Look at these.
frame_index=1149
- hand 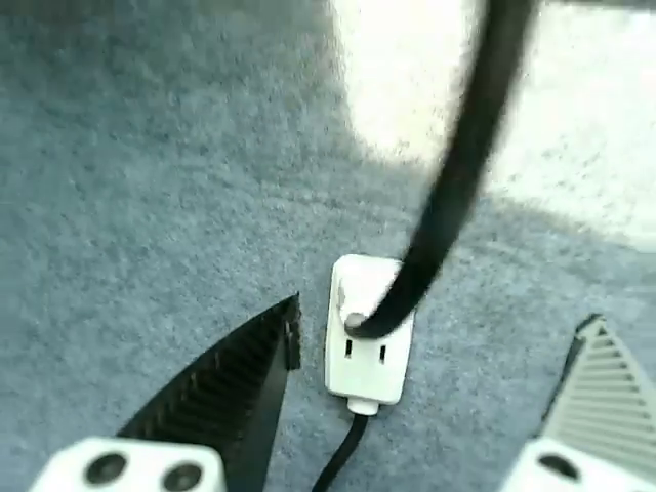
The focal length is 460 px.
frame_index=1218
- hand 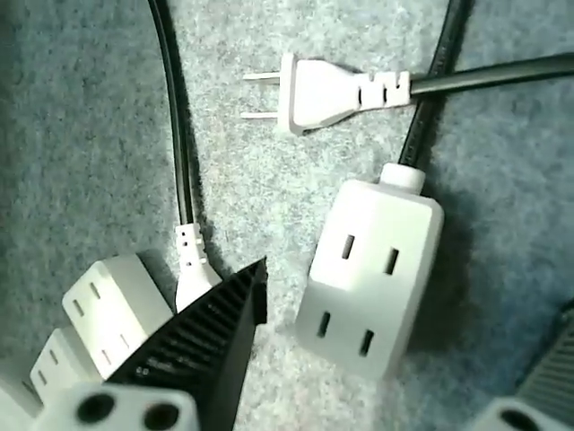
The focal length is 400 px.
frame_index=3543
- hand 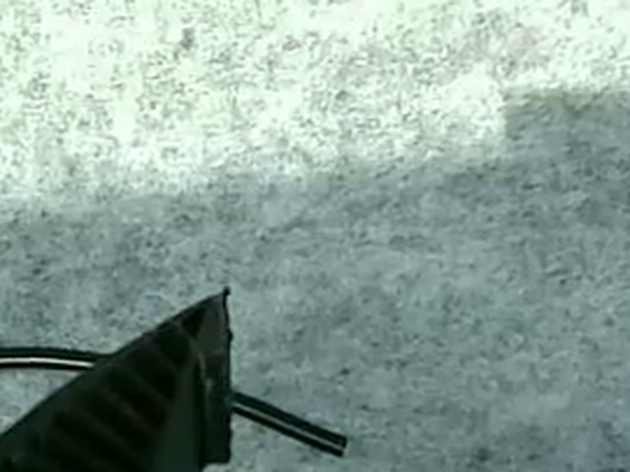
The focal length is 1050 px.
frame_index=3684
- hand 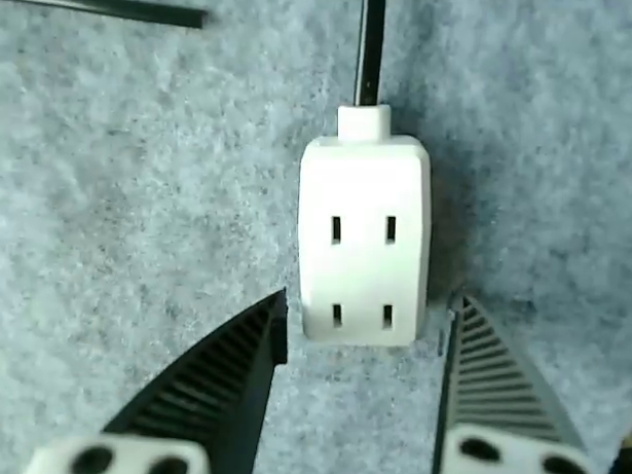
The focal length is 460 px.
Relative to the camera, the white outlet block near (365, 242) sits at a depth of 105 mm.
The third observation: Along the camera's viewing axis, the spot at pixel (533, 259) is 182 mm out.
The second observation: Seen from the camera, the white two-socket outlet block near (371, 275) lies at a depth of 110 mm.
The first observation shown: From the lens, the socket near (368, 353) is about 158 mm away.
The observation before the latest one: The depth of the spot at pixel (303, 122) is 173 mm.
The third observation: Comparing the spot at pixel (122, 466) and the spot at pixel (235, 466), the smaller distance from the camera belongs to the spot at pixel (122, 466).
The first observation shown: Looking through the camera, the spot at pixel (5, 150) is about 207 mm away.
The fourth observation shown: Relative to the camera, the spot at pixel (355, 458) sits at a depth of 151 mm.
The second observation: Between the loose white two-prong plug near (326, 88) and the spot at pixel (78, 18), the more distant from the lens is the spot at pixel (78, 18).
